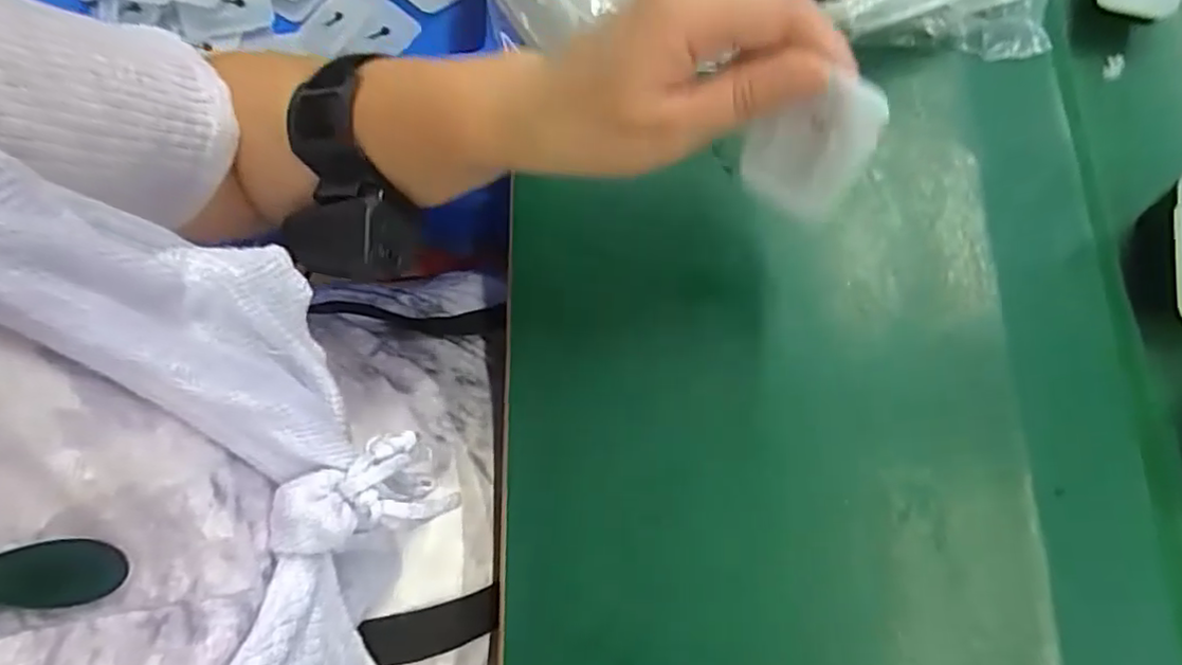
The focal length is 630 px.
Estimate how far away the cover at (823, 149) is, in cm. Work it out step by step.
Endpoints: (856, 75), (769, 206)
Actual size ≈ 5.8 cm
Size in pixels = √((856 - 769)² + (206 - 75)²) = 157 px
Depth = focal length × actual size / size in pixels = 630 × 5.8 / 157 = 23.3 cm
